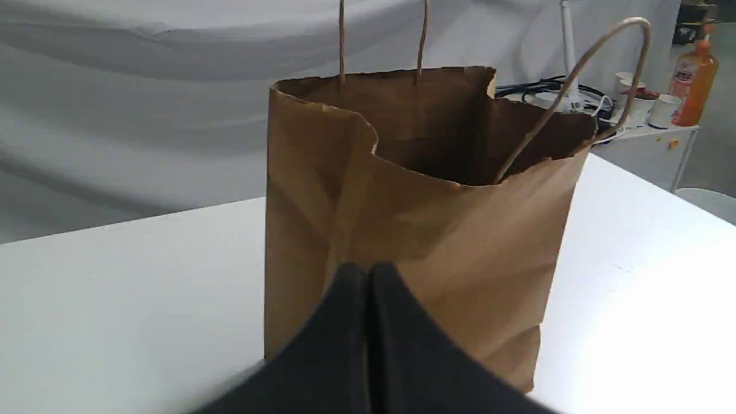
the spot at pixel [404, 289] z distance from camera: 4 inches
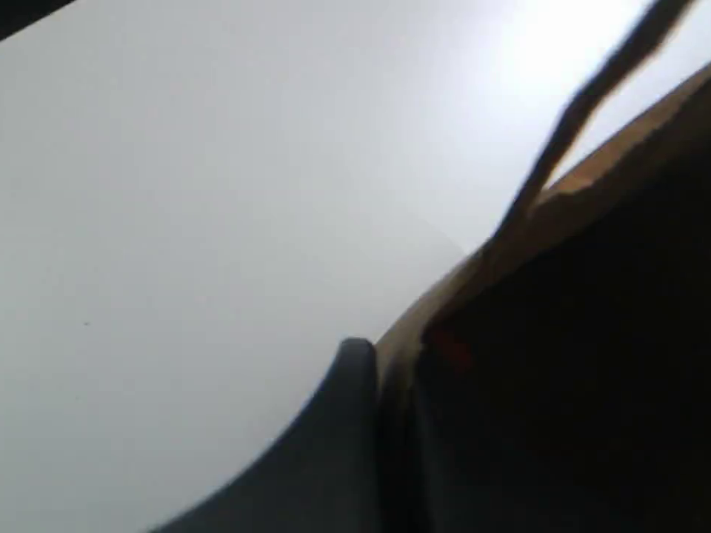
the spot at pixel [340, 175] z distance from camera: 17 inches
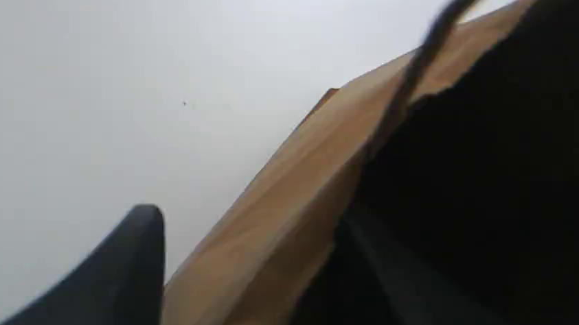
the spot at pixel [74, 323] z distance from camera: 3 inches
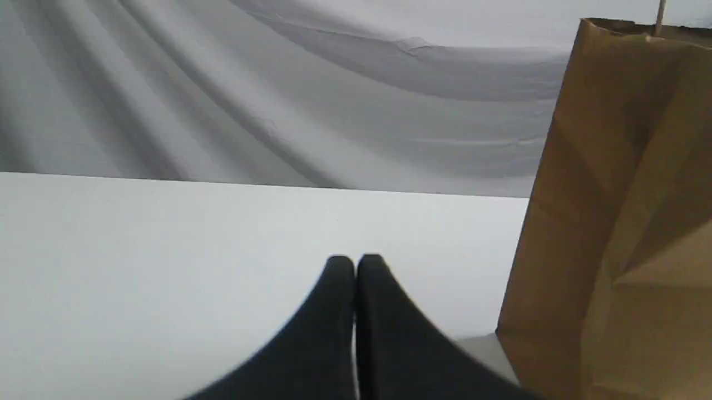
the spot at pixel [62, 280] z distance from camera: 19 inches
